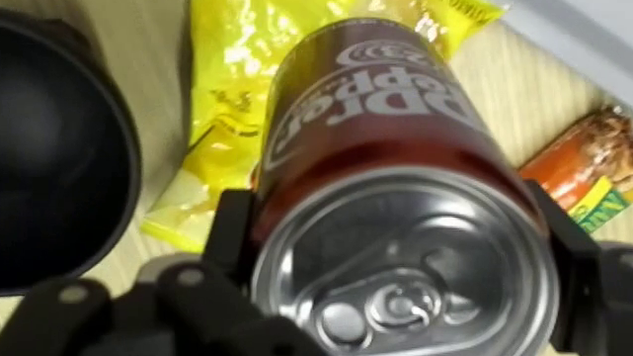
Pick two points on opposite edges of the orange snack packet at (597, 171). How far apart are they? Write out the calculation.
Actual size ≈ 4.5 cm
Endpoints: (564, 128), (625, 207)
Size in the image = √((625 − 564)² + (207 − 128)²) = 100 px
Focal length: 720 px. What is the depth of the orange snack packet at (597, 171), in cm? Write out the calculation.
Distance = focal length × actual size ÷ size in the image = 720 × 4.5 ÷ 100 = 32.4 cm
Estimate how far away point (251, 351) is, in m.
0.09
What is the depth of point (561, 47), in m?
0.30
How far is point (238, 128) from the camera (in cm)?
31.8
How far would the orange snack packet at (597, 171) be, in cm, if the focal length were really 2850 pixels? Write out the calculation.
Distance = focal length × actual size ÷ size in the image = 2850 × 4.5 ÷ 100 = 128.2 cm
